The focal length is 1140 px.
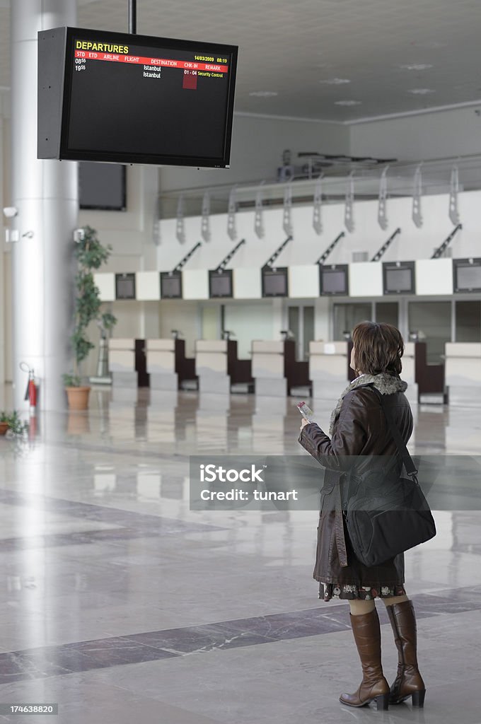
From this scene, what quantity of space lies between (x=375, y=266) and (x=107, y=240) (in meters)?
9.00

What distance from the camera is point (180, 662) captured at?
14.3 feet

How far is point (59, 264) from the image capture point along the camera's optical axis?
642 inches

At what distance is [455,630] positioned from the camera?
4.83m

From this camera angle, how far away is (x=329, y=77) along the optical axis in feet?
76.1

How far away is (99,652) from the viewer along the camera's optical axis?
452cm

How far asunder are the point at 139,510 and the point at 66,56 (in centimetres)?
345

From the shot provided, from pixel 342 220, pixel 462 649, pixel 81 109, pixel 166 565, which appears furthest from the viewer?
pixel 342 220

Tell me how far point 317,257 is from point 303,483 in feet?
45.7

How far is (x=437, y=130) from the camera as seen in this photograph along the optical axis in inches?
1051

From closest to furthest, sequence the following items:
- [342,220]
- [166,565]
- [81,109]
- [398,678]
[398,678] < [166,565] < [81,109] < [342,220]

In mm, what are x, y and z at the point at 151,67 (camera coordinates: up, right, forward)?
(2318, -704, 8953)

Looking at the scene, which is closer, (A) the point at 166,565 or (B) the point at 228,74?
(A) the point at 166,565

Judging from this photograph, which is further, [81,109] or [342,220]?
[342,220]

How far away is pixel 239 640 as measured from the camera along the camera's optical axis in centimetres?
471

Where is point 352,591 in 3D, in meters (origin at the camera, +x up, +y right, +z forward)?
(-0.75, 0.36, 3.70)

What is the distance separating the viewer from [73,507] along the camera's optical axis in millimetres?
8398

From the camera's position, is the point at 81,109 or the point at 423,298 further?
the point at 423,298

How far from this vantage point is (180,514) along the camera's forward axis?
8.12 m

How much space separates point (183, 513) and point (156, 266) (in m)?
20.5

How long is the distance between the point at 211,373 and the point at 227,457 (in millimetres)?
11812

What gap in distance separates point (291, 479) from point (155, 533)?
8.90 ft

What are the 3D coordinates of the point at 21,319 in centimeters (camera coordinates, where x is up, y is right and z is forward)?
(60, -314, 1630)
